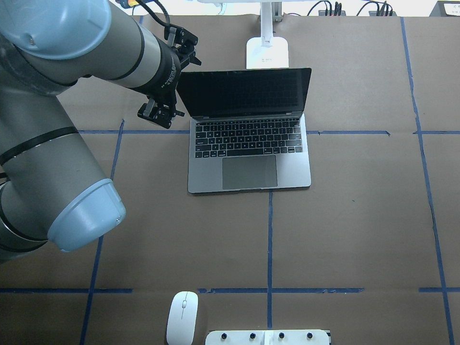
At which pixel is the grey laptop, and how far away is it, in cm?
(246, 129), 89.3 cm
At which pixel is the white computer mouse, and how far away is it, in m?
(182, 319), 0.710 m
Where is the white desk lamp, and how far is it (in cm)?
(268, 51), 96.8 cm
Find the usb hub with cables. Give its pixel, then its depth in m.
(337, 10), 1.130 m
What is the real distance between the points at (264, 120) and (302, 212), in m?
0.265
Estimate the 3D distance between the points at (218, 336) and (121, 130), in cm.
57.8
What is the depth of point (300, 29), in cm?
102.5
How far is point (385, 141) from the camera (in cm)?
89.2
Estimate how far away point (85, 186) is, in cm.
32.8
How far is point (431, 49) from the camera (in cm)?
99.6
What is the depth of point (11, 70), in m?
0.293
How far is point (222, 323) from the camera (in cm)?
73.2
